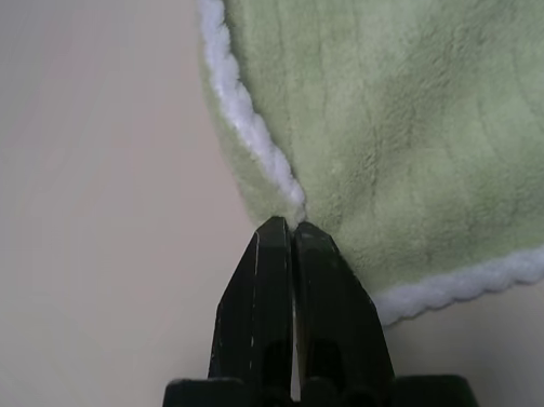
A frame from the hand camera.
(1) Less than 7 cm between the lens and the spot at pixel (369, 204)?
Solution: No.
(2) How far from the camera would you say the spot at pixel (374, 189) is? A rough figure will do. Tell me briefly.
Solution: About 13 cm from the camera.
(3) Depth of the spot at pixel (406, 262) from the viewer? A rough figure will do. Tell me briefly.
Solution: About 12 cm.
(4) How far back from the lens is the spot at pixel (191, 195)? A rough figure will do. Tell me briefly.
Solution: Somewhere near 14 cm.
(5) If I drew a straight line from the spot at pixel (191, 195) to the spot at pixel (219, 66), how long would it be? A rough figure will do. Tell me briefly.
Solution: About 4 cm.
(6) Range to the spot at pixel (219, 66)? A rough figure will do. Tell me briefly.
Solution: Maybe 13 cm.
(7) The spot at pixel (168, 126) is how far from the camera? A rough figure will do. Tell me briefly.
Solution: It's about 14 cm away.
